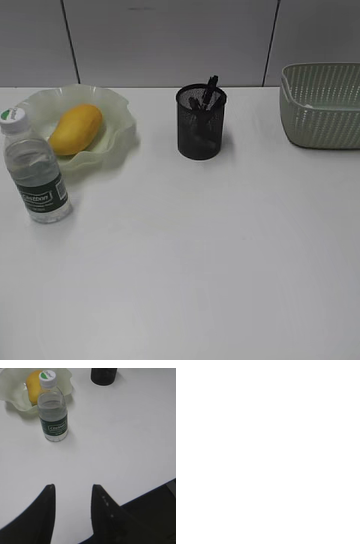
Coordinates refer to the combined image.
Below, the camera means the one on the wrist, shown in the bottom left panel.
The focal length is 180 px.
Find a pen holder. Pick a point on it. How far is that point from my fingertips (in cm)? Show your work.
Where the fingertips would meet: at (72, 496), depth ≈ 12.0 cm
Pen holder: at (103, 375), depth ≈ 53.6 cm
Ahead = object depth - fingertip depth = 53.6 - 12.0 = 41.6 cm
Right of the fingertips ≈ 10.1 cm
Down from the fingertips ≈ -25.0 cm
Straight-line distance = sqrt(ahead^2 + right^2 + down^2) = sqrt(41.6^2 + 10.1^2 + (-25.0)^2) = 49.6 cm
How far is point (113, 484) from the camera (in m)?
0.386
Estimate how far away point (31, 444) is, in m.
0.447
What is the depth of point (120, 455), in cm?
42.6
